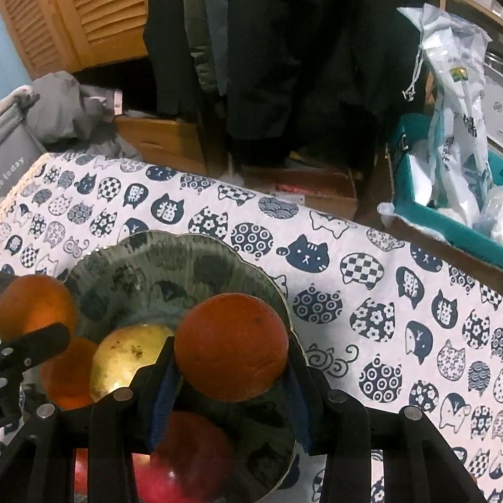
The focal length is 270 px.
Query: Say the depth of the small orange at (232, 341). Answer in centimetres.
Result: 9.0 centimetres or so.
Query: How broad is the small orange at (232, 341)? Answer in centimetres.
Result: Close to 4.3 centimetres.
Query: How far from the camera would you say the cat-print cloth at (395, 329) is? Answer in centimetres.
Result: Roughly 17.9 centimetres from the viewpoint.
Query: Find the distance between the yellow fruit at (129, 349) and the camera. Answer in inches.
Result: Roughly 6.4 inches from the viewpoint.
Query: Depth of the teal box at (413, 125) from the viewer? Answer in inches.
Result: 13.1 inches or so.
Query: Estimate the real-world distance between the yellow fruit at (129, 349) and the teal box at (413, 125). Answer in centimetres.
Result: roughly 53.8 centimetres
